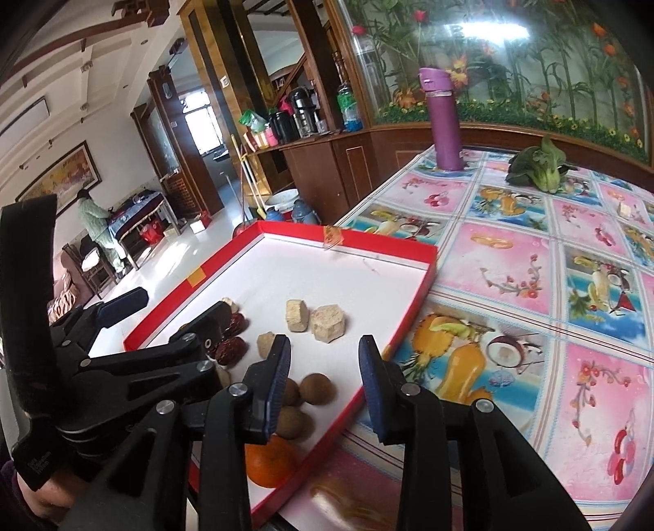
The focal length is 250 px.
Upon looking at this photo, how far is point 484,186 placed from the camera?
355 millimetres

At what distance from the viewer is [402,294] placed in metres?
0.214

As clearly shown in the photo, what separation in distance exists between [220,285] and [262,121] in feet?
5.690

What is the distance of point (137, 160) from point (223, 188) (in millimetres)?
1879

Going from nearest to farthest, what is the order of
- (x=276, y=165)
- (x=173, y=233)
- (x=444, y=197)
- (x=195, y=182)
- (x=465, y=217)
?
(x=465, y=217), (x=444, y=197), (x=276, y=165), (x=195, y=182), (x=173, y=233)

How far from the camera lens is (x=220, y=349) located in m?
0.192

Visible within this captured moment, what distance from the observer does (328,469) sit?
4.78 inches

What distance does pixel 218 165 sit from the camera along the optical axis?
12.611 feet

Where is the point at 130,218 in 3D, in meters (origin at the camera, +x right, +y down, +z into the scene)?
(-2.543, -0.758, 2.516)

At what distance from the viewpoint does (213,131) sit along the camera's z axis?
4214mm

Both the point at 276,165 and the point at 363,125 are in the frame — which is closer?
the point at 363,125

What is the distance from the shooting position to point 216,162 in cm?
386.6

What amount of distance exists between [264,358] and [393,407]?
0.136 metres

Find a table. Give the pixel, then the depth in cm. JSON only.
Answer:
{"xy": [510, 261], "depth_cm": 21.6}

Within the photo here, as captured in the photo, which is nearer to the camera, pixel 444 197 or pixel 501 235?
pixel 501 235

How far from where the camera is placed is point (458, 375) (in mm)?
151

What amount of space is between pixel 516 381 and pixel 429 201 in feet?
0.987

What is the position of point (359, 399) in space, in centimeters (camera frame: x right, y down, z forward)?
(2.0, 7.1, 13.3)
